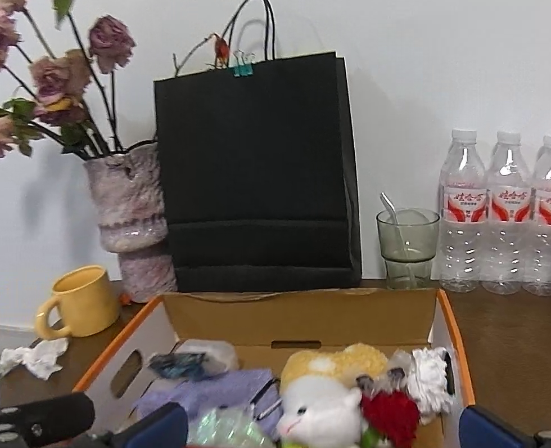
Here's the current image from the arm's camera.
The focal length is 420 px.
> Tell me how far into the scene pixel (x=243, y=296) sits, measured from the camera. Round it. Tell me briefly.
0.46 m.
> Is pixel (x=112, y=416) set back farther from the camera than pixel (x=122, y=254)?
no
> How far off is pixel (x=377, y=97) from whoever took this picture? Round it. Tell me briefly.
0.55 m, roughly.
